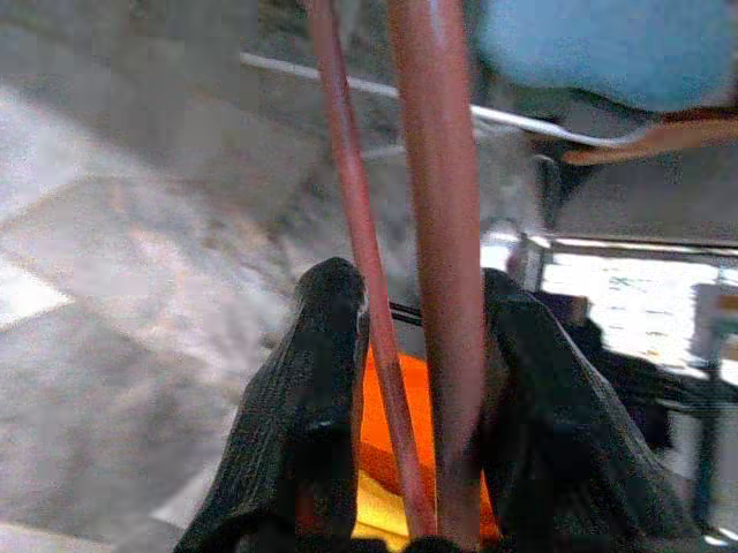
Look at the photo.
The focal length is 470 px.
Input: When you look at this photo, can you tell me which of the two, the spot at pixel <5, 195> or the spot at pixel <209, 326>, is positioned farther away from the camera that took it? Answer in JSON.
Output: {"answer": "spot at pixel <209, 326>"}
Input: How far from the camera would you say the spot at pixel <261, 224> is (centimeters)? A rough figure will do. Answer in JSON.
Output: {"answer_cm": 91}
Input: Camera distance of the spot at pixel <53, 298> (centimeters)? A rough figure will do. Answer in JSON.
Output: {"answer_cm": 65}
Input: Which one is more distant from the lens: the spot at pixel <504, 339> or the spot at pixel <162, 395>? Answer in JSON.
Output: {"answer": "spot at pixel <162, 395>"}
